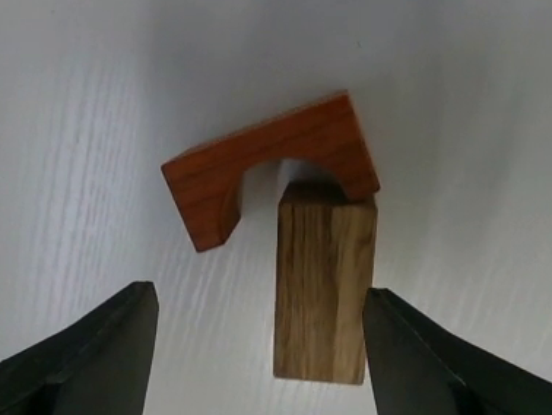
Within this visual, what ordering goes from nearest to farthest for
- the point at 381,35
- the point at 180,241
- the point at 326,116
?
the point at 326,116 → the point at 381,35 → the point at 180,241

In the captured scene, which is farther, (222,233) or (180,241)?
(180,241)

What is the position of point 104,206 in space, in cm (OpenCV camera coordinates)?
(-6.3, 0.0, 20.8)

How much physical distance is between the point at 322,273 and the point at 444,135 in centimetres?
6.2

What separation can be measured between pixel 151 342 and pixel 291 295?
0.048 metres

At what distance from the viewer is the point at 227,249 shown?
0.207 metres

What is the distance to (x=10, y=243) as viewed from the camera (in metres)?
0.216

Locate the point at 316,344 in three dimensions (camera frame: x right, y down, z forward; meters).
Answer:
(0.012, 0.042, 0.177)

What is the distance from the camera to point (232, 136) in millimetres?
168

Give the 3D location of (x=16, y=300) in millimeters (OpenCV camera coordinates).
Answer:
(-102, 37, 223)

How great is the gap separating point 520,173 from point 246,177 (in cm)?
9.0

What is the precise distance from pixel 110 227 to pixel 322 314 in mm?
87

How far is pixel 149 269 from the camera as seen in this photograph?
21.2 centimetres

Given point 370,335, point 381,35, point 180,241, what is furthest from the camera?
point 180,241

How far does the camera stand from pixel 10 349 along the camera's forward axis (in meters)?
0.229

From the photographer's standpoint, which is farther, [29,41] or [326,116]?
[29,41]

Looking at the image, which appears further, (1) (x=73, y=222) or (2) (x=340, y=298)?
(1) (x=73, y=222)

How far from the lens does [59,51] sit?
19.6 cm

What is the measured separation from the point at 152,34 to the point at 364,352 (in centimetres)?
12.3

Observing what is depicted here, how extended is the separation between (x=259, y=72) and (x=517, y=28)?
0.081 m

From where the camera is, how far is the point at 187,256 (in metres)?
0.209

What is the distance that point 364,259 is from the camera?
0.169 metres

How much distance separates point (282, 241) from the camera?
17.0cm
